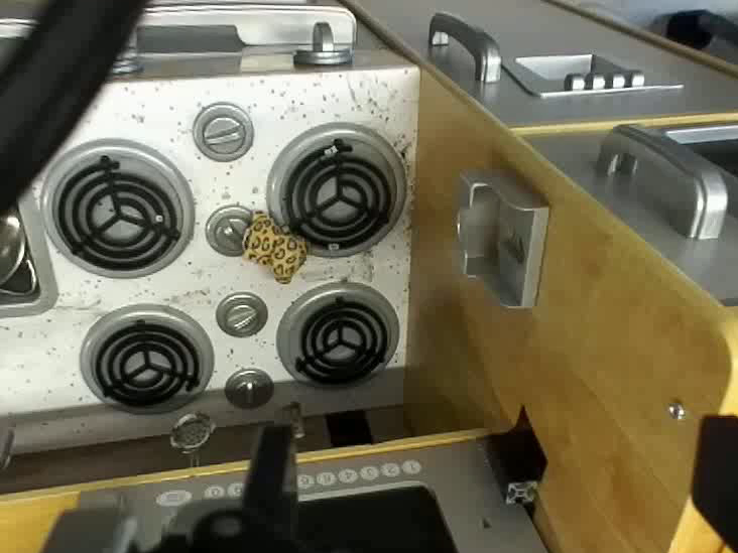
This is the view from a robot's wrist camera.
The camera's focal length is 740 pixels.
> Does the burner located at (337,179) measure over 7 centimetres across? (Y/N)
Y
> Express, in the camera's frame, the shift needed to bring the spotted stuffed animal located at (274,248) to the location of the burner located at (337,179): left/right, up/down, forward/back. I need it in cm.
6.3 centimetres right, 6.0 centimetres up, 2.9 centimetres back
